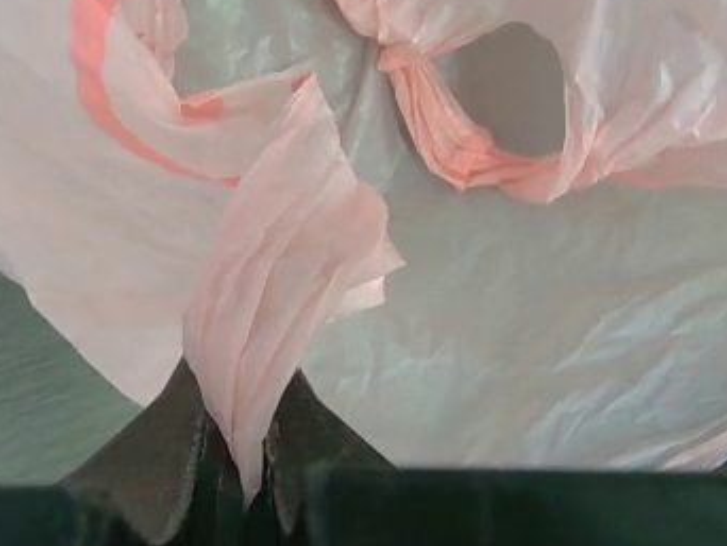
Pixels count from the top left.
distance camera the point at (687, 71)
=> about 26.9 cm
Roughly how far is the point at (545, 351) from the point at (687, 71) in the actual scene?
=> about 14.2 cm
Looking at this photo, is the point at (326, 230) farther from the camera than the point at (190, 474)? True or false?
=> true
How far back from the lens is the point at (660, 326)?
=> about 37.5 cm
